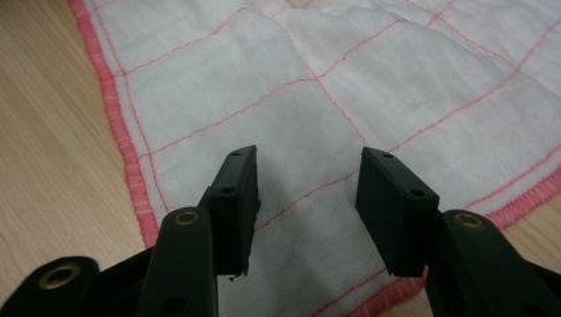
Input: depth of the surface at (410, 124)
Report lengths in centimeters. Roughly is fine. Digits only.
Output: 13
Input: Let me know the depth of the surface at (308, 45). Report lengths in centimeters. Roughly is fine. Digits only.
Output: 14
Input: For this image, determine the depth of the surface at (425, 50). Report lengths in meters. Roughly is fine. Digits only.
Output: 0.14
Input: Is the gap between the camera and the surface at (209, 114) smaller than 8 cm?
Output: no
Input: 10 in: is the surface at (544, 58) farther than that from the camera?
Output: no
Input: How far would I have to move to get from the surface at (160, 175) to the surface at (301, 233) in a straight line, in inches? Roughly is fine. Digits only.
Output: 2
